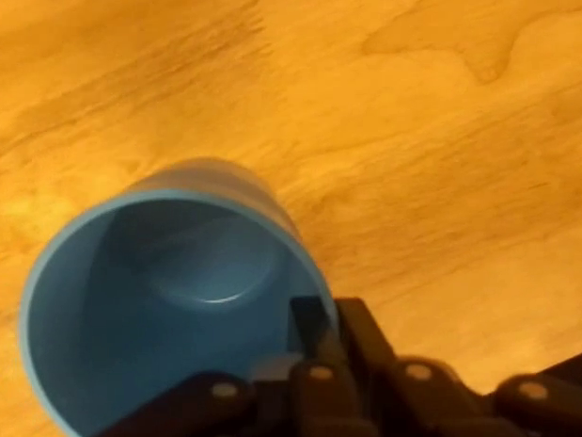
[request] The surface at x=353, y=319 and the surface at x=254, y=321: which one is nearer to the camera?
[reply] The surface at x=353, y=319.
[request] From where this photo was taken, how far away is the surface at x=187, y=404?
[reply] 11.3 cm.
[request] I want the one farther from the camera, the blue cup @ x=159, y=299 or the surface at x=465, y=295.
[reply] The surface at x=465, y=295.
